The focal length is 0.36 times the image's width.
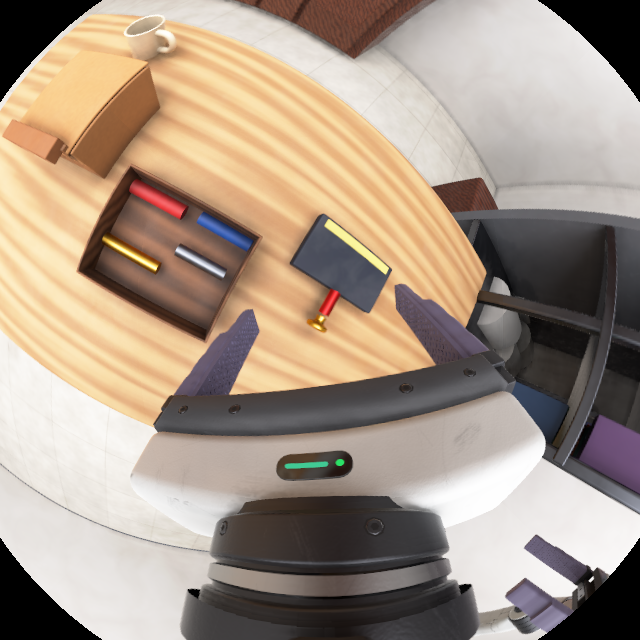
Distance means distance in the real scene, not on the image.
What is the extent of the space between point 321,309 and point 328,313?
10 mm

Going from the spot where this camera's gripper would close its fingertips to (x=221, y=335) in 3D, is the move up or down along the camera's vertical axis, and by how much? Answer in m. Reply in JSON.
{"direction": "down", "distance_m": 0.022}

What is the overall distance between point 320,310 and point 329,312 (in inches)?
0.47

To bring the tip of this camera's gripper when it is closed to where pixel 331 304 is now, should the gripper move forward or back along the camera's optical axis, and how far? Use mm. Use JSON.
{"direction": "forward", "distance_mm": 93}

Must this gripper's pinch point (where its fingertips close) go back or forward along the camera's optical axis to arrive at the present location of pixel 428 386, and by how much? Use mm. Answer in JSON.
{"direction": "back", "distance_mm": 141}

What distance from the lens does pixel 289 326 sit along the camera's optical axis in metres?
0.314

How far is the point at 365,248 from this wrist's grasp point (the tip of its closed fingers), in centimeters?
14.9

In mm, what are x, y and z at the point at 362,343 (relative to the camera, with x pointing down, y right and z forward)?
(38, 69, 372)

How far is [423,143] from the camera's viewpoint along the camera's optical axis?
1.152 metres

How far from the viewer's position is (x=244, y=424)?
67 millimetres

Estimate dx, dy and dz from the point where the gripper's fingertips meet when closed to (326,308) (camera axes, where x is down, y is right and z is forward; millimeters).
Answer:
(-5, 4, 92)

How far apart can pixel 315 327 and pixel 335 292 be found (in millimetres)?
52

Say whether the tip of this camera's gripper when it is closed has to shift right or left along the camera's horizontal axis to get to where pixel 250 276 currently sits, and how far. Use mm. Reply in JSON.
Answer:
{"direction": "left", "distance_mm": 90}

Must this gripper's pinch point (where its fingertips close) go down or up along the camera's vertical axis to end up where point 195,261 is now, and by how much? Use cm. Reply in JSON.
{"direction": "up", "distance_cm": 5.5}

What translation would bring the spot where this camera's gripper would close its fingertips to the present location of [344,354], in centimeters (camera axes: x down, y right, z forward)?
(6.4, 3.4, 15.4)

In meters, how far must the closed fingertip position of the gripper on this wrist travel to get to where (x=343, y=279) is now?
0.115

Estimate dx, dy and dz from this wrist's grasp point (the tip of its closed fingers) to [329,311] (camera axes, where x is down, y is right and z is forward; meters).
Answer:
(-0.001, 0.008, 0.094)

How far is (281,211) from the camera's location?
10.72 inches

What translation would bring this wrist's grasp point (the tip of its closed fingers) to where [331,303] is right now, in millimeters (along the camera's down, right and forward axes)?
(-11, 11, 92)

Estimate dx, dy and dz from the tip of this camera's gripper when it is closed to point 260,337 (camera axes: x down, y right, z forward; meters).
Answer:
(0.033, -0.083, 0.093)
